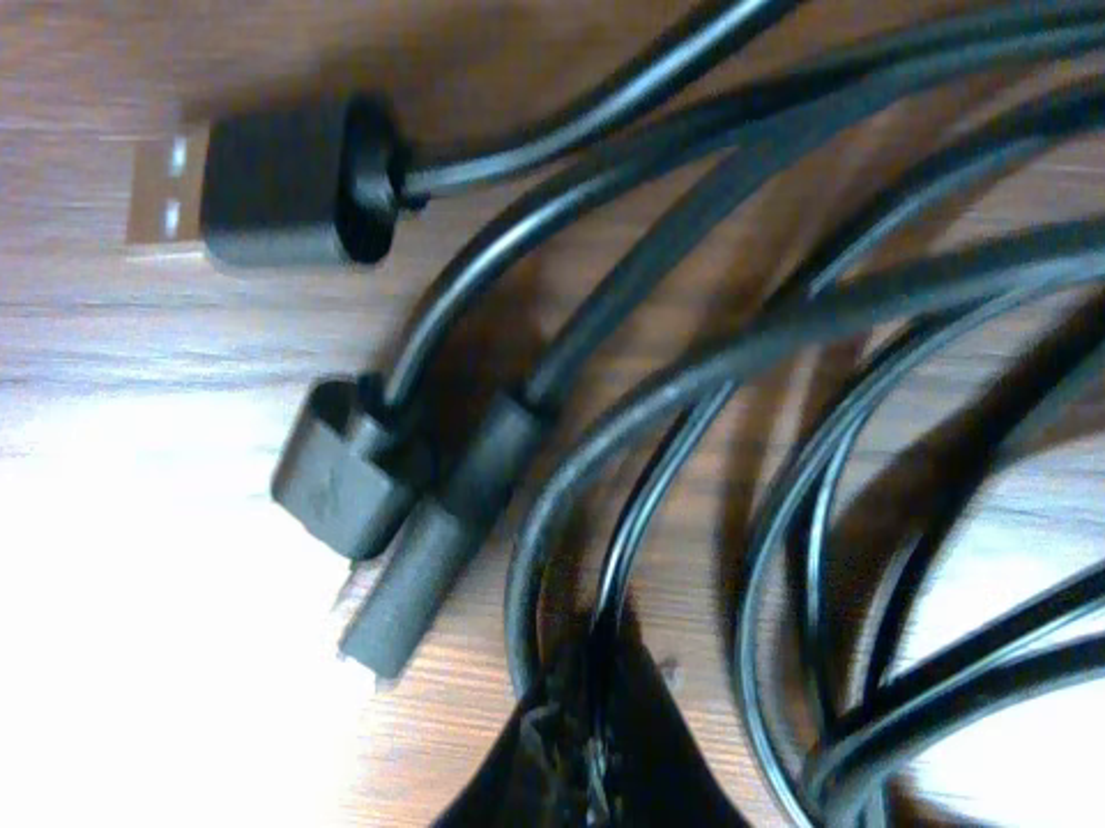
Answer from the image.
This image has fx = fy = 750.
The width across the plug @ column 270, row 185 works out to 15 millimetres.
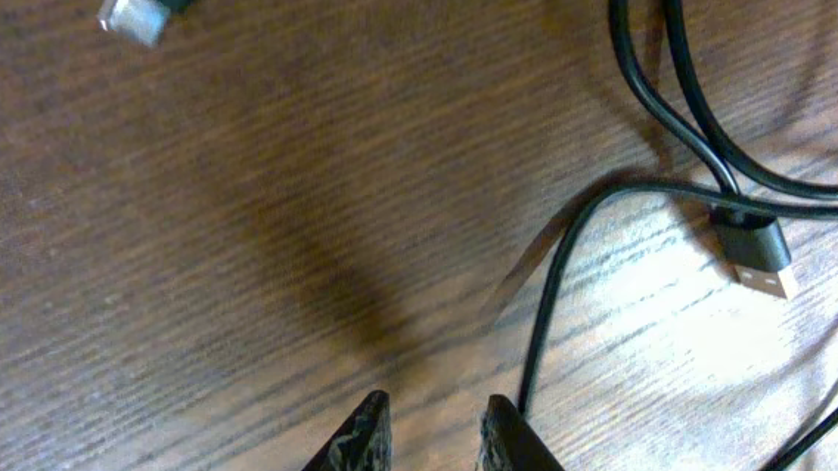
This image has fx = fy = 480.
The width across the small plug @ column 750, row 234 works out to 14 millimetres.
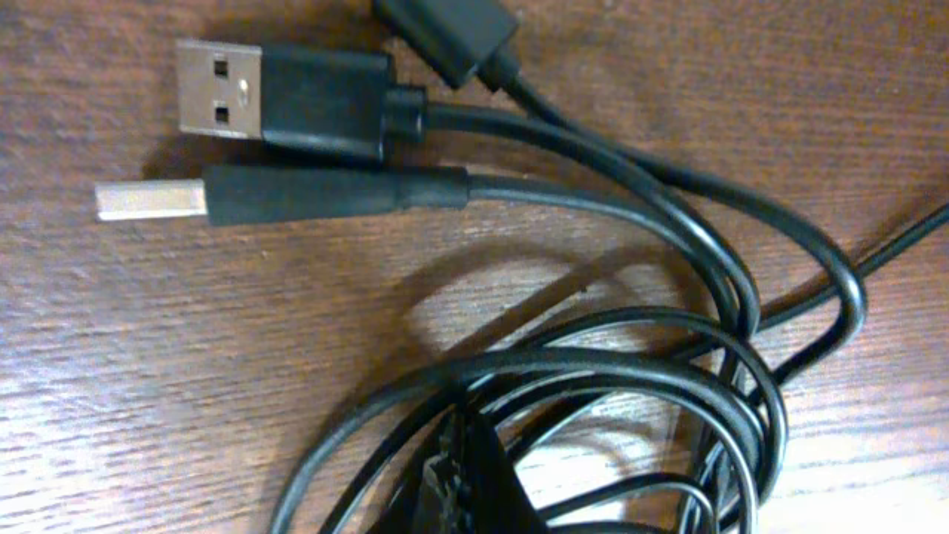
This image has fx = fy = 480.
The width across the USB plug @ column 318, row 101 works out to 14 millimetres.
